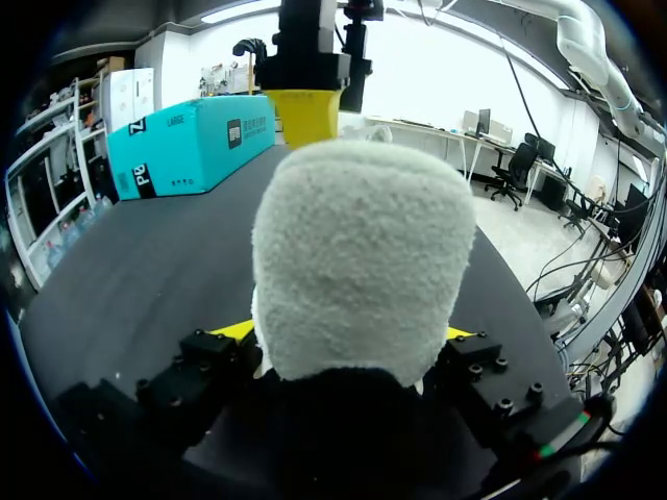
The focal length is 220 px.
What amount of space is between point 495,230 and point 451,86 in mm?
2165

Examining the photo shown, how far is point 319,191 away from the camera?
4.7 centimetres

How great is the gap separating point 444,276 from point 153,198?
18.18 inches

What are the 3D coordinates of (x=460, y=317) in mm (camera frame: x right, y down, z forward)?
(93, 55, 143)

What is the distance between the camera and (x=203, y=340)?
67 mm

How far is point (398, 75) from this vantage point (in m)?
2.220

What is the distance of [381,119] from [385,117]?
316 millimetres

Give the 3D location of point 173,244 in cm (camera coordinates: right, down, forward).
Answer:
(-18.5, -0.1, 19.6)

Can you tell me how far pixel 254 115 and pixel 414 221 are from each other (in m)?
0.530

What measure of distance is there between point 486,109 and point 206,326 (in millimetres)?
3317

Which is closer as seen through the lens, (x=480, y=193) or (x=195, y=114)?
(x=195, y=114)

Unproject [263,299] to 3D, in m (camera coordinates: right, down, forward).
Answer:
(-0.022, 0.016, 0.059)

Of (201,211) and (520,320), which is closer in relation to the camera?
(520,320)

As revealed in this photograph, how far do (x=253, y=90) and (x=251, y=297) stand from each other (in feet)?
9.080

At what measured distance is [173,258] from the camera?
178mm

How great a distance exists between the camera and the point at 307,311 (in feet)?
0.181

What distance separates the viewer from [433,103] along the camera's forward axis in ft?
7.909

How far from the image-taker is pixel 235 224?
23.1cm

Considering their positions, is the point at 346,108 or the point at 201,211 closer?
the point at 346,108

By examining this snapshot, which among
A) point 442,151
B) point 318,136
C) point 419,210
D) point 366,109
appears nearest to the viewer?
point 419,210

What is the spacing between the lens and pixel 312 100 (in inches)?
2.75

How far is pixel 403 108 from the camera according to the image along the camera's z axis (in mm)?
2505

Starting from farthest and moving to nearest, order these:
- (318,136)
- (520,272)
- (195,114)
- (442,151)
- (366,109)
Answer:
(442,151)
(366,109)
(520,272)
(195,114)
(318,136)
